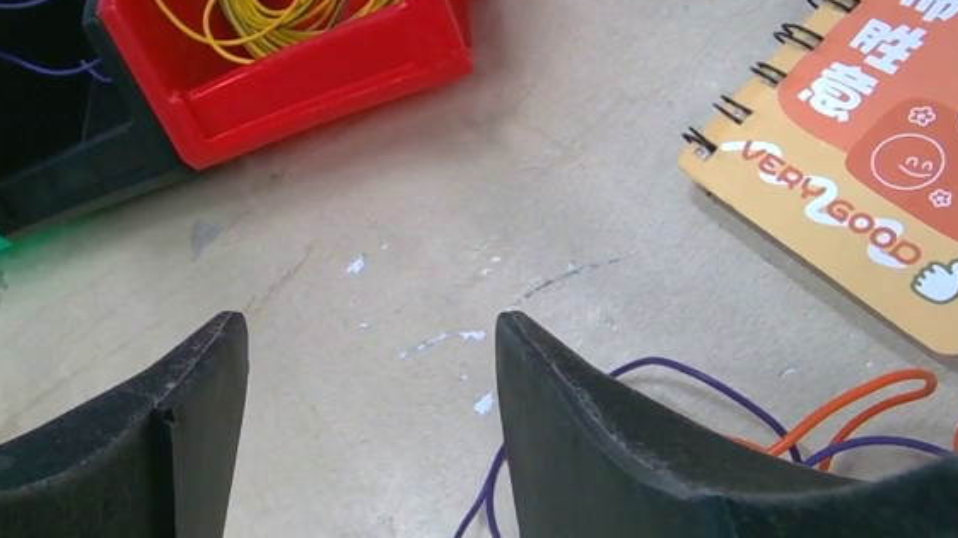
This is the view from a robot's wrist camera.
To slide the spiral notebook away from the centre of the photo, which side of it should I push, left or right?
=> Left
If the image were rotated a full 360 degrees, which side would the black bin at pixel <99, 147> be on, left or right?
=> Left
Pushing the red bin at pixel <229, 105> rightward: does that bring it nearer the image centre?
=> Yes
